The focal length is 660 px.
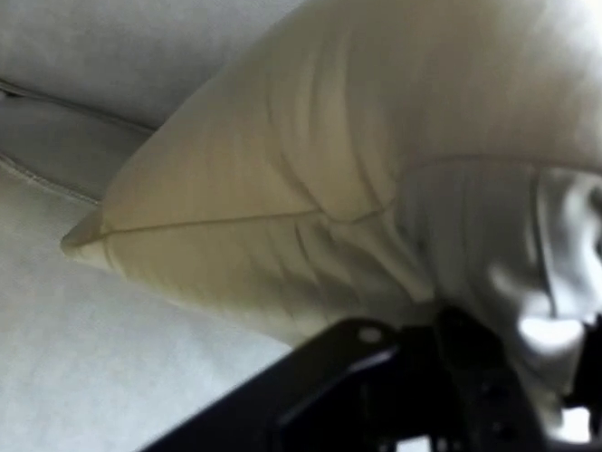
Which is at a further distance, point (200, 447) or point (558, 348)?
point (558, 348)

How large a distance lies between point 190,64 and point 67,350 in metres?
0.184

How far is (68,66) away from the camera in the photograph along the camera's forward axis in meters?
0.412

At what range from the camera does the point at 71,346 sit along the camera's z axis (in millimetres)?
390

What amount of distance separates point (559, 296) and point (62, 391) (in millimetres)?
350

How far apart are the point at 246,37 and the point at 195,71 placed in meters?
0.038

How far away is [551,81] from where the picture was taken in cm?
11.5

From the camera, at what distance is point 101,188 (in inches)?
14.83

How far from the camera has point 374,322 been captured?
121 millimetres

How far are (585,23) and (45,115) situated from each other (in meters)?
0.361

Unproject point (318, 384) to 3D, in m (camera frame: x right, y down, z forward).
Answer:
(0.003, 0.025, 0.105)

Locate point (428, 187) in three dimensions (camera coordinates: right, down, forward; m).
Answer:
(0.025, -0.007, 0.127)

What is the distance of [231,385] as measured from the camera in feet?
1.353

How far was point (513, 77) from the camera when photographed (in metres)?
0.118

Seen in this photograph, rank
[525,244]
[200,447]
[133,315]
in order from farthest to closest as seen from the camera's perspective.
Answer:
[133,315]
[525,244]
[200,447]

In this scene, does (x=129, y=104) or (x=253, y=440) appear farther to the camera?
(x=129, y=104)

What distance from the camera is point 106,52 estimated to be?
0.410 meters

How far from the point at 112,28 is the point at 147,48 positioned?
0.022m

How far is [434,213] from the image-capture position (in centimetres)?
12.7

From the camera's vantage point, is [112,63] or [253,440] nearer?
[253,440]

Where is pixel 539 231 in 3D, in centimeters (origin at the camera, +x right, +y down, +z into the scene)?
(4.2, 0.1, 11.3)

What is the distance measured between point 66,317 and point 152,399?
2.86 inches

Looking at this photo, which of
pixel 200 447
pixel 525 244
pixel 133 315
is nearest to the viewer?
pixel 200 447
